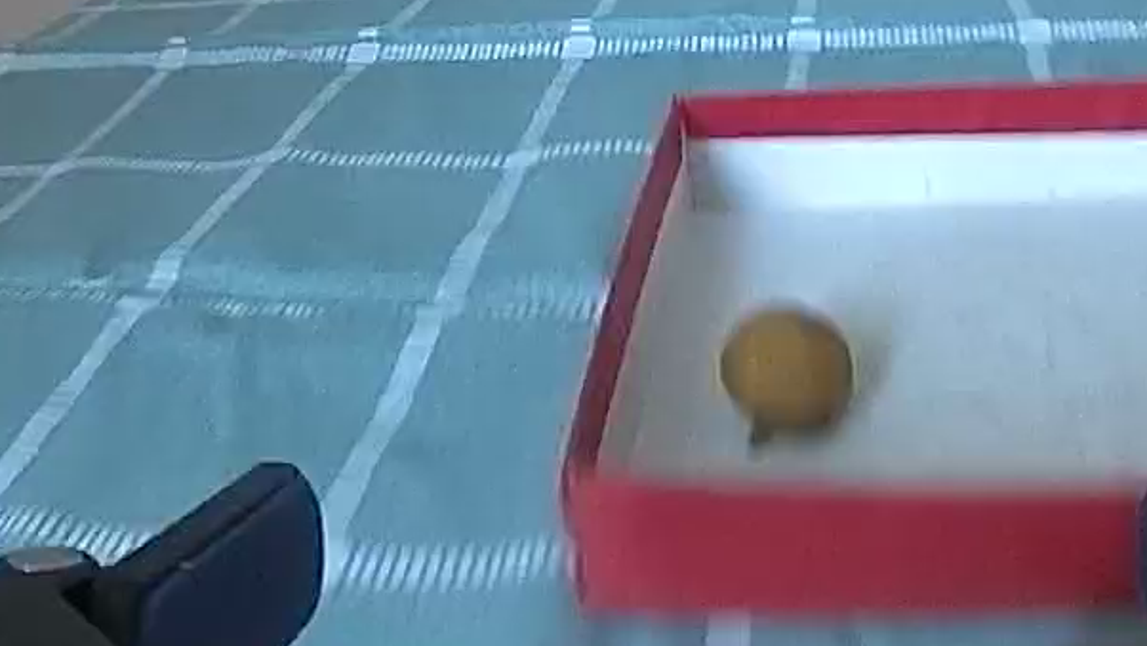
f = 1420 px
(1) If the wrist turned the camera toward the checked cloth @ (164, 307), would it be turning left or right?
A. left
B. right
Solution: A
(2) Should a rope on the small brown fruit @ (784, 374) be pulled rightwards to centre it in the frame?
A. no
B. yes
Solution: A
